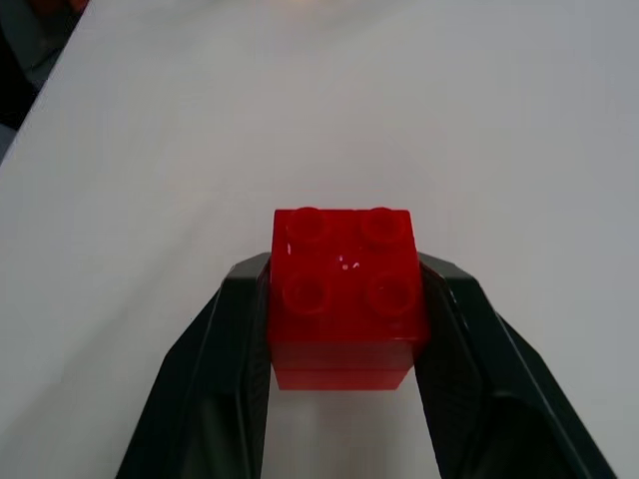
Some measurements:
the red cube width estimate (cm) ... 3
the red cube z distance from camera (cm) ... 8
